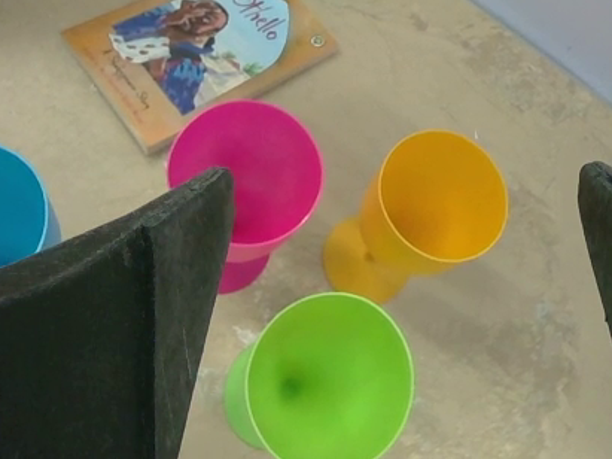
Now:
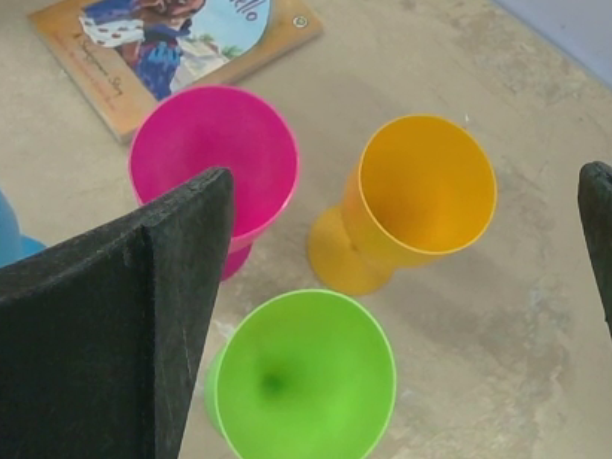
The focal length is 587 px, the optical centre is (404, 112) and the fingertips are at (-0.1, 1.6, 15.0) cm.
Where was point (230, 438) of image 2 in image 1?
[264, 438]
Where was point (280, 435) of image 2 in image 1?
[299, 436]
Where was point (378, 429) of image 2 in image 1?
[395, 430]
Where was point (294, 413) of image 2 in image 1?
[312, 414]
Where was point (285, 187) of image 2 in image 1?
[309, 196]
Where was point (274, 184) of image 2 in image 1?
[298, 193]
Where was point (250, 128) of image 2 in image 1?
[274, 141]
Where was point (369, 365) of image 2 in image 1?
[386, 368]
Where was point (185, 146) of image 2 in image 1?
[211, 157]
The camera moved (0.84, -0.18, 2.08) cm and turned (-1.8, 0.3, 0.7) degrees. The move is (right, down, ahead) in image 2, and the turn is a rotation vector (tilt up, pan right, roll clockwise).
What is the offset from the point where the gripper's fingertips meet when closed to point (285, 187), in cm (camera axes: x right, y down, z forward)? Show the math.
In image 1: (309, 196)
Lens distortion: small
Corrected for the turn = (309, 196) rotated by (1.8, -0.3, -0.7) degrees = (307, 178)
Shift in x = 307 - 285 = 22 px
Pixels from centre = 307 - 404 = -97 px
Depth = (focal length * move right - pixels from centre * move ahead) / shift = (587 * 0.84 - (-97) * 2.08) / 22 = (493.08 - (-201.76)) / 22 = 694.84 / 22 = 31.6 cm
Right of the camera = (x - centre x) * depth / focal length = (285 - 404) * 31.6 / 587 = -6.4 cm
Down from the camera = (y - centre y) * depth / focal length = (187 - 112) * 31.6 / 587 = 4.0 cm
Offset = (right, down, depth) - fingertips = (-6.4, 4.0, 31.6) - (-0.1, 1.6, 15.0) = (-6.3, 2.4, 16.6) cm
Is that point where the fingertips would close? no
